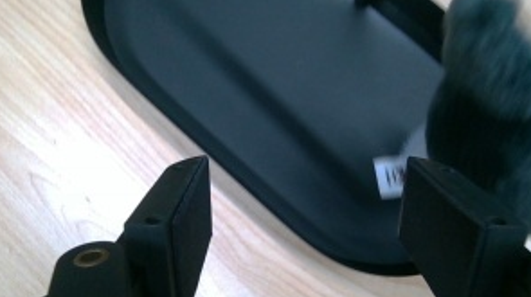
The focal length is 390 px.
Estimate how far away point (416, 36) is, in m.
0.252
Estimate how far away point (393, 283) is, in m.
0.244
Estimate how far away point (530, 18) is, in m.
0.254
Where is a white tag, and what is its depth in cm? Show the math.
Position in the image: (387, 164)
Edges: (389, 157), (389, 198)
Apparent size = 198 − 157 = 41 px
True size ≈ 2.6 cm
Distance = focal length × true size ÷ apparent size = 390 × 2.6 ÷ 41 = 24.7 cm
